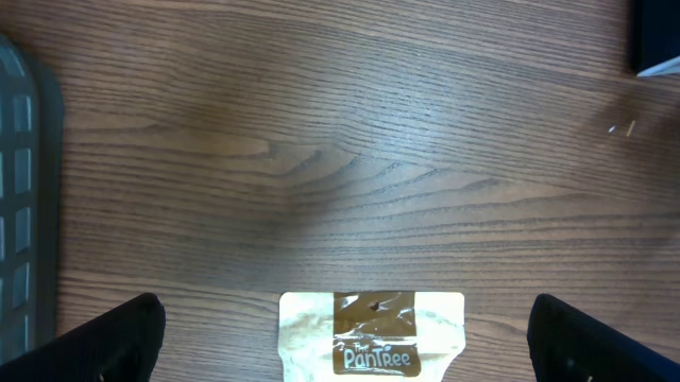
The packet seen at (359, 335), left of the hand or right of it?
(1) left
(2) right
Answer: 2
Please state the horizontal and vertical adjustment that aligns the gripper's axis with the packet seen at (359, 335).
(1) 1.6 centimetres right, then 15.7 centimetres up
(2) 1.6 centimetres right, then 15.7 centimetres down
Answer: 2
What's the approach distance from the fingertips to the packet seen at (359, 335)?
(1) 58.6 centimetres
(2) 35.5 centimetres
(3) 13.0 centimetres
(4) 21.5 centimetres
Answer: 3
